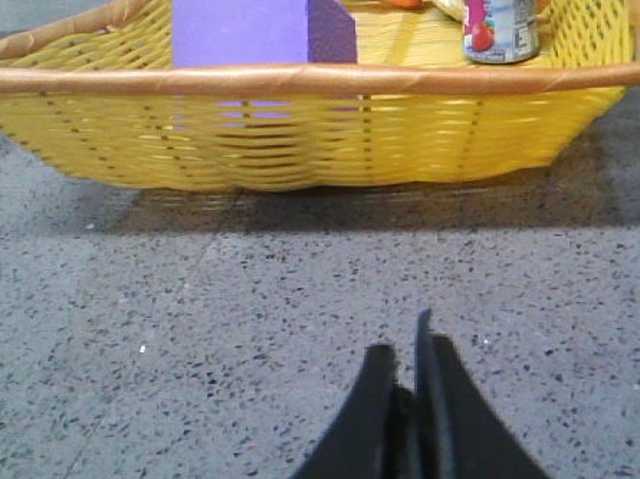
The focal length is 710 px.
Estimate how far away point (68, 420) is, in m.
0.217
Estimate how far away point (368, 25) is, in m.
0.533
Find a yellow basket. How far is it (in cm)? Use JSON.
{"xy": [84, 88], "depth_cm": 25.9}
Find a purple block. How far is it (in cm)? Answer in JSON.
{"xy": [279, 17], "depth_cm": 27.6}
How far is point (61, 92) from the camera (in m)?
0.264
